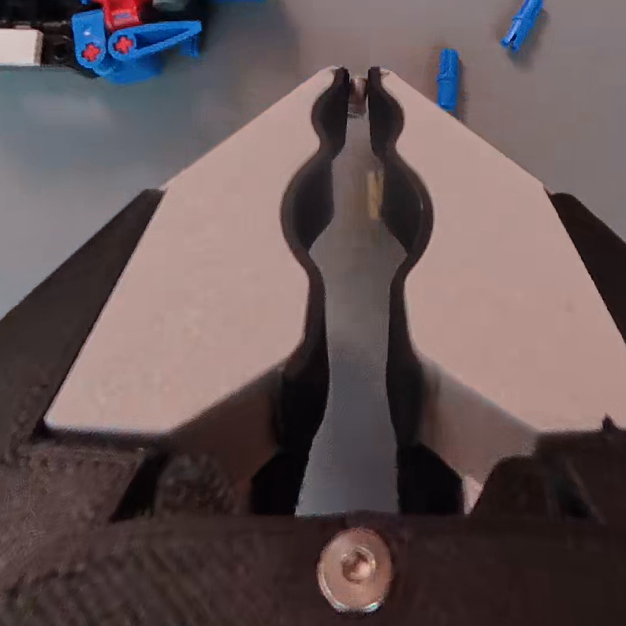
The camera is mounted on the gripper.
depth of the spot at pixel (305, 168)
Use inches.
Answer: 3.9 in
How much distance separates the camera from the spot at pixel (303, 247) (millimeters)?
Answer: 103 mm
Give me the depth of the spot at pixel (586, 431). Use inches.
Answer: 2.7 in
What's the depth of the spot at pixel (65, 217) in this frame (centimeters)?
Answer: 17.3 cm
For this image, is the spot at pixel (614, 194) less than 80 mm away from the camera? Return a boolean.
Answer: False
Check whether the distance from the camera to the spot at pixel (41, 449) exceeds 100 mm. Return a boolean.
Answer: False
